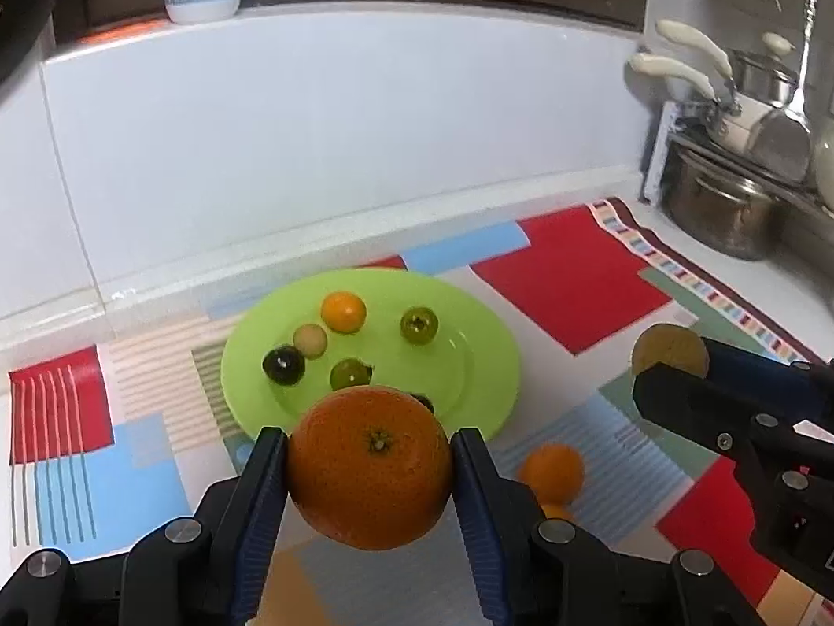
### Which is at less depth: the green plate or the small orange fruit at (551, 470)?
the small orange fruit

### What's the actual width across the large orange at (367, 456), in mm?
around 37 mm

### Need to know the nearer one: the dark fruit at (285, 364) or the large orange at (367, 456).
the large orange

